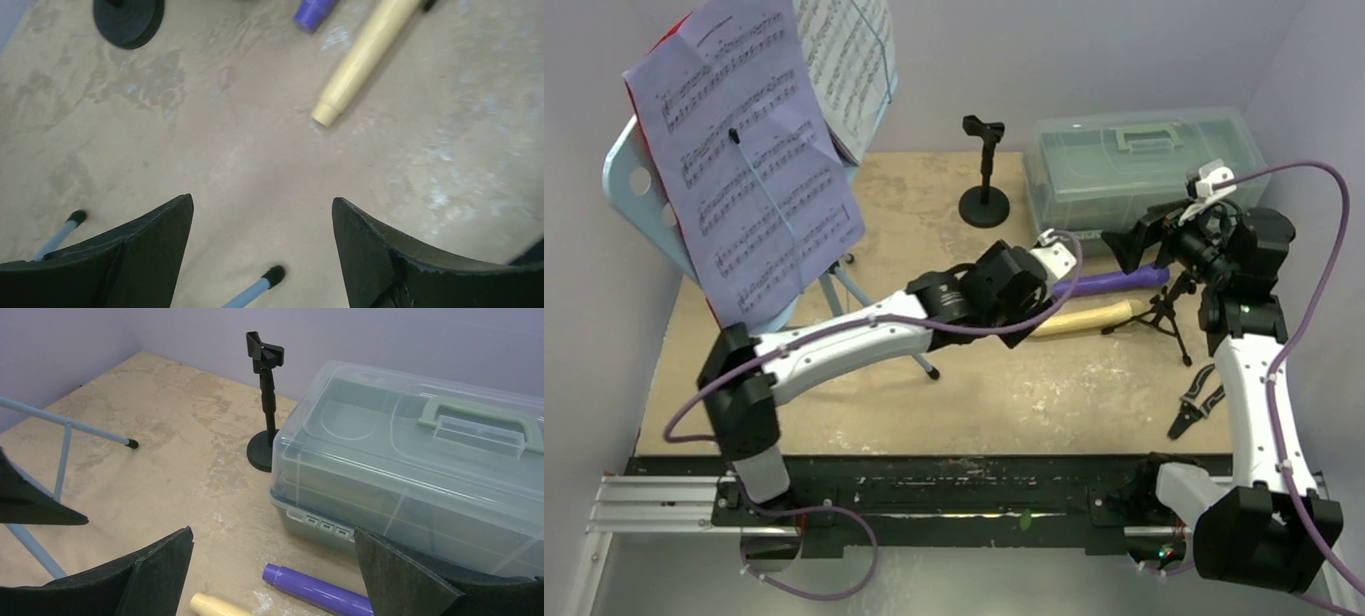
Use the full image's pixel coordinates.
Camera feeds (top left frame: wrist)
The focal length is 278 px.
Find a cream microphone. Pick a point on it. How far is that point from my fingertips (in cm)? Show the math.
Where the fingertips would meet: at (262, 201), depth: about 14.8 cm
Cream microphone: at (362, 61), depth: about 27.4 cm
Forward = object depth - fingertip depth = 27.4 - 14.8 = 12.6 cm
Right of the fingertips: about 9.4 cm
Down from the fingertips: about -11.8 cm
Total distance = sqrt(forward^2 + right^2 + down^2) = sqrt(12.6^2 + 9.4^2 + (-11.8)^2) = 19.7 cm
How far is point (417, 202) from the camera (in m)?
0.290
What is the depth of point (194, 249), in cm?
36.3
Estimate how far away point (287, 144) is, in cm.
32.6
